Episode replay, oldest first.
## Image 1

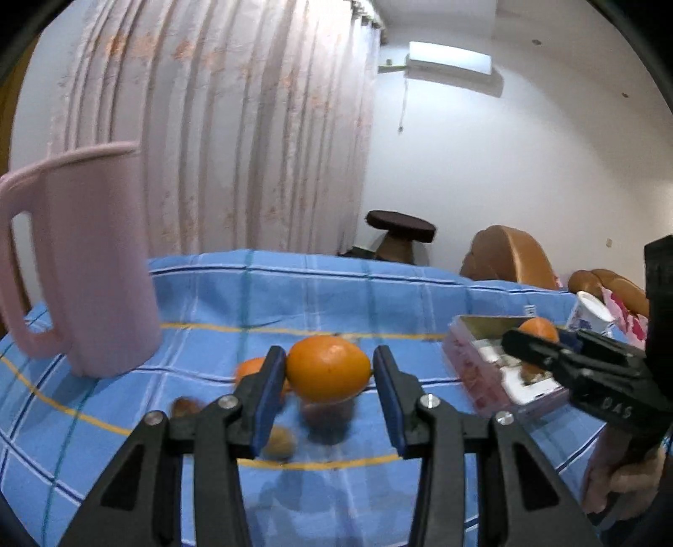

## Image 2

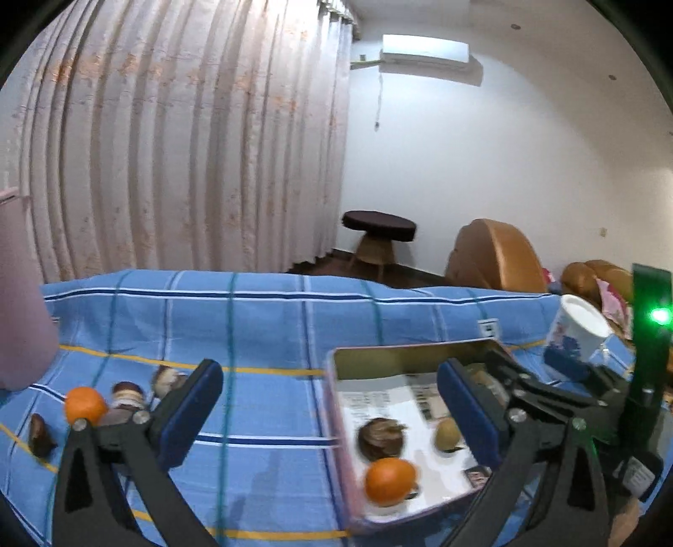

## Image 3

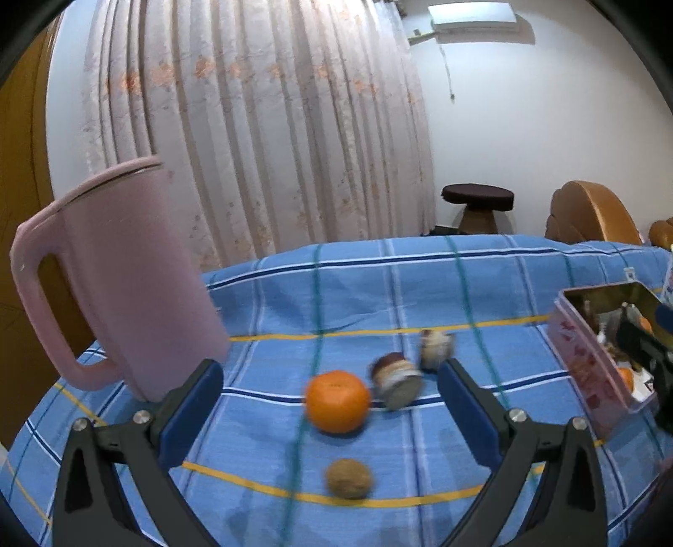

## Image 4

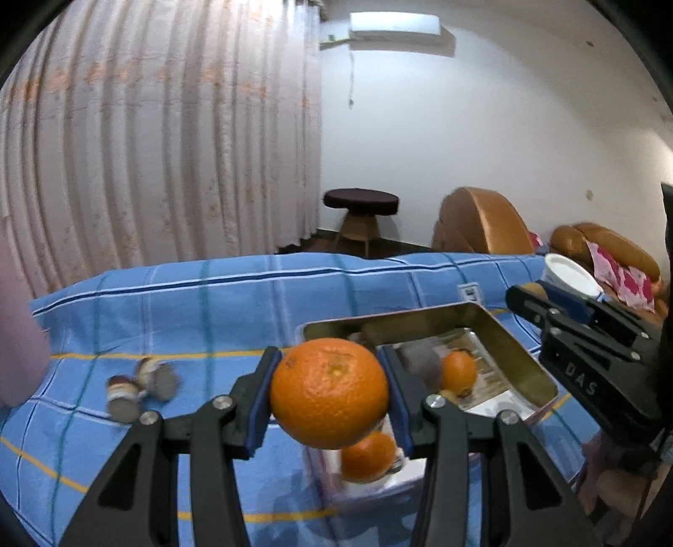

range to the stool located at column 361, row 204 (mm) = 1820
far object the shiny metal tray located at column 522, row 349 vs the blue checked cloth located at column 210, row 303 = blue checked cloth
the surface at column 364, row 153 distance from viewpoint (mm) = 2154
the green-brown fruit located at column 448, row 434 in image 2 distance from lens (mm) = 166
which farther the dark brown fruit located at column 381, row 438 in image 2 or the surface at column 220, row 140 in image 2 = surface at column 220, row 140 in image 2
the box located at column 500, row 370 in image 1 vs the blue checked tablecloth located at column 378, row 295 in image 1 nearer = box
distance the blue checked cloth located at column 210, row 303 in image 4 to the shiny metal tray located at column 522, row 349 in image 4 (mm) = 315
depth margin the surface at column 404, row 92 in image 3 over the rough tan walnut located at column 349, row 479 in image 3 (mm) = 1444
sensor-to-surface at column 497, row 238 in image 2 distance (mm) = 1092
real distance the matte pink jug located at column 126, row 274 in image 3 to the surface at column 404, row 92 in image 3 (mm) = 2221
